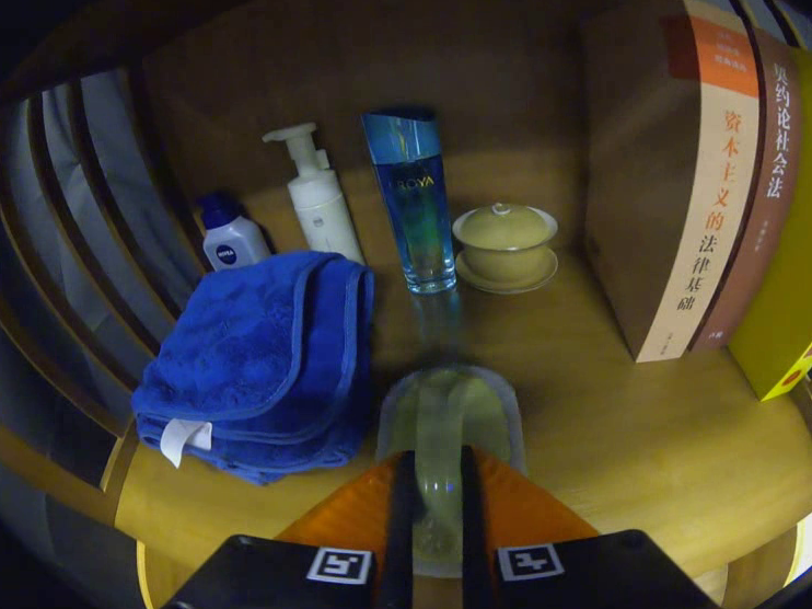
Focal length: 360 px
- If the image is split into two equal columns numbered 0 and 1 from the right, which holds the blue cap @ 217,210, column 0 or column 1?
= column 1
- If the image were flipped top to bottom before planning, on which side, right or left, would the blue cap @ 217,210 appear?
= left
